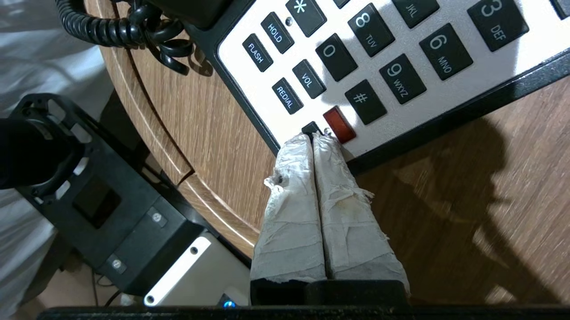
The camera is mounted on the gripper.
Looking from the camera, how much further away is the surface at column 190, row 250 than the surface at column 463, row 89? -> approximately 28.3 cm
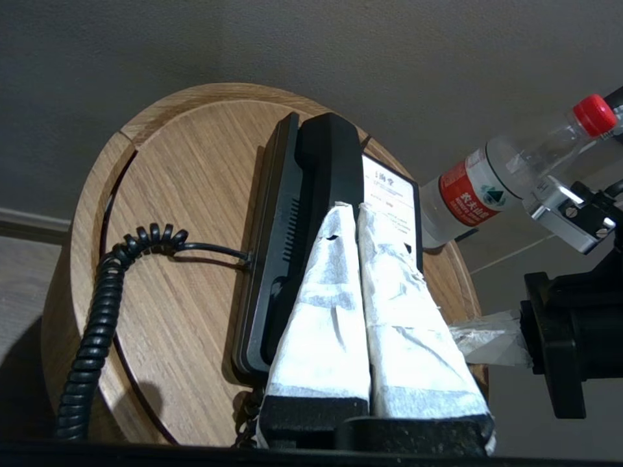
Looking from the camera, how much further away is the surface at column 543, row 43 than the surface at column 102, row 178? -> approximately 23.7 cm
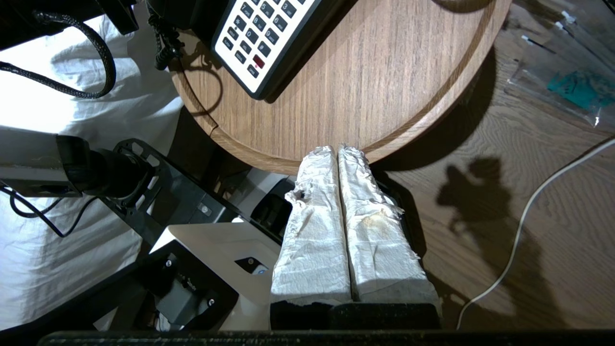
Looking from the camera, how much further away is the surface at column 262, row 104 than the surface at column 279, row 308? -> approximately 30.1 cm
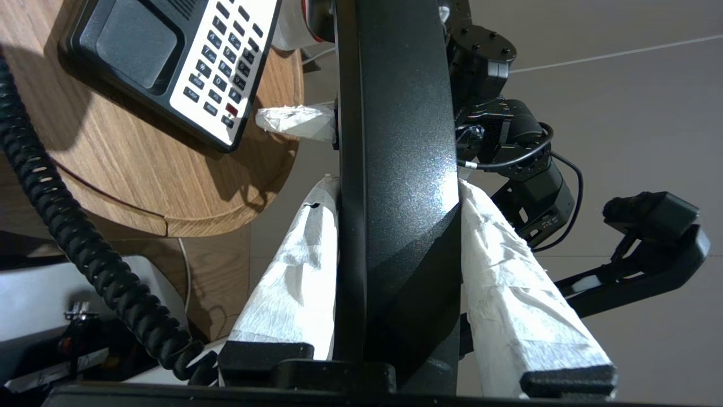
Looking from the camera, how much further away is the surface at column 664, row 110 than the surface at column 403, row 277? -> approximately 71.6 cm
